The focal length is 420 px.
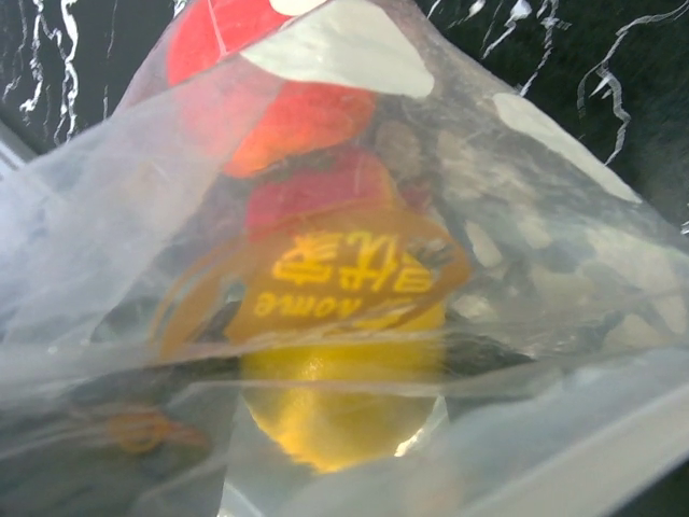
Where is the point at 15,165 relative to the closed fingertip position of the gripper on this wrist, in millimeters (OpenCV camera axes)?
(-351, -123, 291)

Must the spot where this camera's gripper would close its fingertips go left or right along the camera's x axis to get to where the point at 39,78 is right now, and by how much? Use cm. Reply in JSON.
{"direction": "left", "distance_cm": 28.5}

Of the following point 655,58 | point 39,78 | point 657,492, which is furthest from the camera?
point 39,78

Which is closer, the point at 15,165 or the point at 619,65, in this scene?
the point at 619,65

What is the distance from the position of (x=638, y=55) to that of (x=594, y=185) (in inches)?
2.26

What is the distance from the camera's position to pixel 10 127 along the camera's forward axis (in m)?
0.44

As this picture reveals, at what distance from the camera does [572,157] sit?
0.20 m

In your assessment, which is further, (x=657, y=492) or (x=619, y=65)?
(x=619, y=65)

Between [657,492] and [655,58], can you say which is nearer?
[657,492]

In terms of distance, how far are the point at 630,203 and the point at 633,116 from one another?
0.127 ft

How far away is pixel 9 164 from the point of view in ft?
1.46

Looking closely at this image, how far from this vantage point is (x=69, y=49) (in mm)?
356

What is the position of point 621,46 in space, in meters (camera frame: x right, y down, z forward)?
(0.121, -0.095, 0.184)

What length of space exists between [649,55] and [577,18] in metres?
0.04

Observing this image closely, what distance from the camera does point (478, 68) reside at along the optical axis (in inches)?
8.32

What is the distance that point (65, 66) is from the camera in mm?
365

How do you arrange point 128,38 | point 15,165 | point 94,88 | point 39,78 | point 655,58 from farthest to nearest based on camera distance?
point 15,165 > point 39,78 > point 94,88 > point 128,38 > point 655,58

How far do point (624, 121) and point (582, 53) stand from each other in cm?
3.7

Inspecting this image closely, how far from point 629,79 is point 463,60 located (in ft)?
0.25

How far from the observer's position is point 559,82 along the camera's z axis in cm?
19.8

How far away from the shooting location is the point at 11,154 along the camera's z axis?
1.445 ft

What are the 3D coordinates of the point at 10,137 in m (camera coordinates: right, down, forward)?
(-0.357, -0.133, 0.440)

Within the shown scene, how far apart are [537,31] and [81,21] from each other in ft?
1.15

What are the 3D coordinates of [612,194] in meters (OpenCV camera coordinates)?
(0.125, -0.033, 0.198)

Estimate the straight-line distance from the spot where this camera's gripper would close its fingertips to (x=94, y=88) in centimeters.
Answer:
34.0

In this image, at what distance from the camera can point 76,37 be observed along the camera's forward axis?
34.8 cm

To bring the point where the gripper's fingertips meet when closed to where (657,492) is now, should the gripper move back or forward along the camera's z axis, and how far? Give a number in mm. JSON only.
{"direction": "back", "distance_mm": 103}
